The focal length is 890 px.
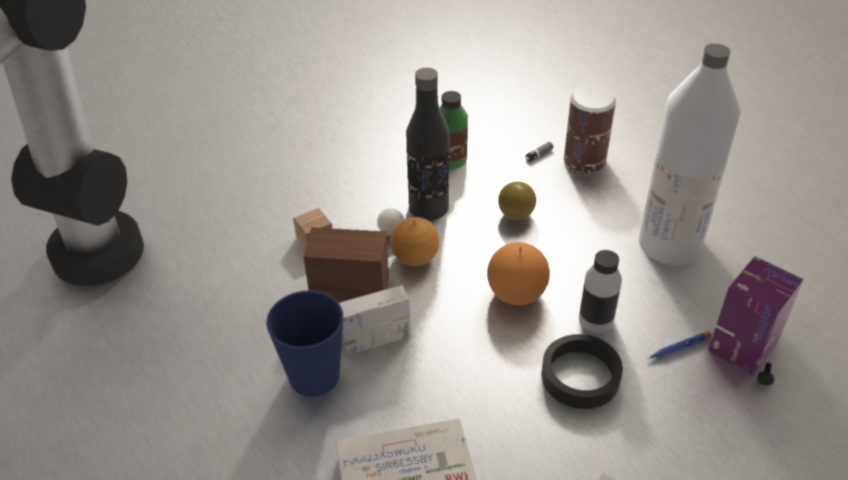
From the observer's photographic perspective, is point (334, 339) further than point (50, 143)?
No

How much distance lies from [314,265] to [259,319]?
10.7cm

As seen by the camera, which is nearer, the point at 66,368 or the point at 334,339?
the point at 334,339

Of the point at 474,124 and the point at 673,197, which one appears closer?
the point at 673,197

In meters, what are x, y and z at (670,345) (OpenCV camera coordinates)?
(0.306, 0.131, 1.105)

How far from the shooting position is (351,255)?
112.3 cm

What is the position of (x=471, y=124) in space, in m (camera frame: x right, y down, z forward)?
(0.078, -0.189, 1.457)

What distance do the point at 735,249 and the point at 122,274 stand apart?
2.776ft

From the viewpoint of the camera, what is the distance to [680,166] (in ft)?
3.634

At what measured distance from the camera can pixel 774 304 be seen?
100.8 cm

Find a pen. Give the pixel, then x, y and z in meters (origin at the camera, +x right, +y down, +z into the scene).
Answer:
(681, 344), at (0.320, 0.130, 1.105)

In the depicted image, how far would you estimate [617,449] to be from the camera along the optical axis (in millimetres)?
1009

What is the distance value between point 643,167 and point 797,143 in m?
0.259

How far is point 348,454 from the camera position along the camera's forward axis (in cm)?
96.9

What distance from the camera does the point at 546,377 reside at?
3.470 feet

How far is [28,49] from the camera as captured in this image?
3.279ft

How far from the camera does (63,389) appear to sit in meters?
1.082

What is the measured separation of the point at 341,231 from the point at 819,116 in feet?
2.742
